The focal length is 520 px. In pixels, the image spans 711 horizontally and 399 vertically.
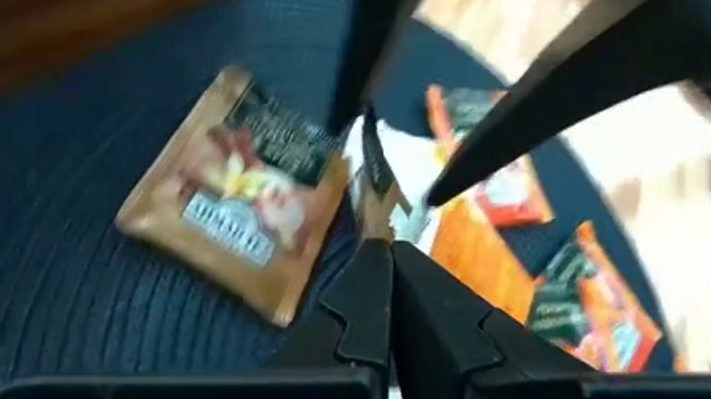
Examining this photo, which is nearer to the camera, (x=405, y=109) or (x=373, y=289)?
(x=373, y=289)

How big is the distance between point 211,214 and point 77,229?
0.04m

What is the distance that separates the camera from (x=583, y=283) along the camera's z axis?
10.75 inches

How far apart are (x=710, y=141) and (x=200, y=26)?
1.528 feet

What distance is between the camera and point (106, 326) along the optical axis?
14.5 cm

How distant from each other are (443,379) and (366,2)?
0.290 feet

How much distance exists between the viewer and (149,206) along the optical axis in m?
0.16

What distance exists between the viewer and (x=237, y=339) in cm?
16.5

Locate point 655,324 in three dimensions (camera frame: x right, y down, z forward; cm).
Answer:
(17.4, 7.3, 30.3)

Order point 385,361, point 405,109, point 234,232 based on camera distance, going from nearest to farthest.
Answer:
point 385,361
point 234,232
point 405,109

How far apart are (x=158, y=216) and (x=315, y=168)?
6.5 centimetres

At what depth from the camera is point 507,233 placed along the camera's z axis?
0.26 metres

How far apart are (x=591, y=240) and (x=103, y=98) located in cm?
25.5

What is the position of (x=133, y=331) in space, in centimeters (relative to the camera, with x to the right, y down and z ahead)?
(-6.4, 3.8, 14.9)

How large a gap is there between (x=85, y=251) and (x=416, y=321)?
0.367ft

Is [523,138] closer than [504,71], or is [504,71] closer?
[523,138]

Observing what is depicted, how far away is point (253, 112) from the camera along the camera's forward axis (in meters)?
0.20

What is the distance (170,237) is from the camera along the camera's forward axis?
162 mm

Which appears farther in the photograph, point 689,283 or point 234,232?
point 689,283

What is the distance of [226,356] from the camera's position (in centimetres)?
16.1

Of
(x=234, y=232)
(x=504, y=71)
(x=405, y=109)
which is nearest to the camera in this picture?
(x=234, y=232)

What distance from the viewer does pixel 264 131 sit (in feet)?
0.65

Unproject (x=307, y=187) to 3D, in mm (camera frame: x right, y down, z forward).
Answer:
(-18, -5, 199)
